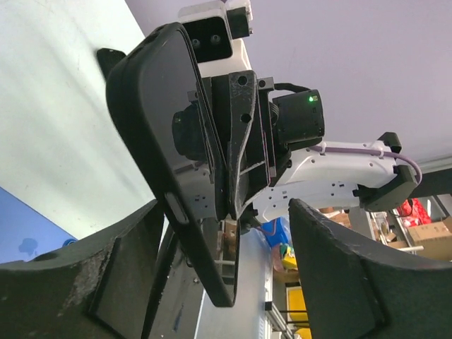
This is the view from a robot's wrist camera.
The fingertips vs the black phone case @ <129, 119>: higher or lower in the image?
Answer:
Lower
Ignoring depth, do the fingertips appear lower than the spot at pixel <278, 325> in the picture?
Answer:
No
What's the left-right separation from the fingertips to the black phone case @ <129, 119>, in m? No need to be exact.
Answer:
Left: 0.03 meters
